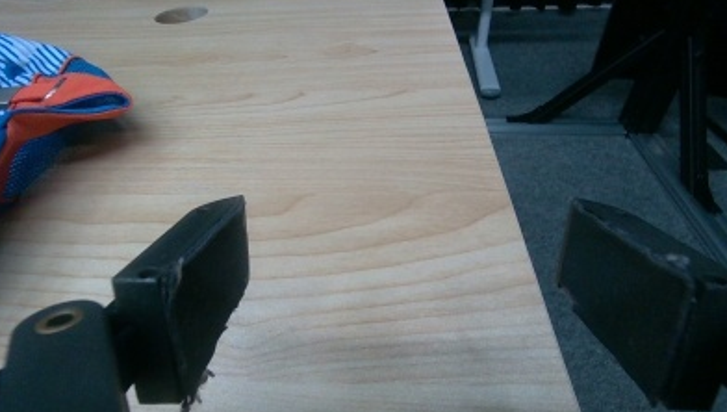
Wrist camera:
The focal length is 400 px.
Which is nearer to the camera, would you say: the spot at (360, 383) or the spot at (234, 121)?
The spot at (360, 383)
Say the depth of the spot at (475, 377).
12.2 centimetres
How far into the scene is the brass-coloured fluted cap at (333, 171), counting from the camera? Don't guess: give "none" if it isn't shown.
none
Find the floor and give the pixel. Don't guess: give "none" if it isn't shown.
(603, 166)
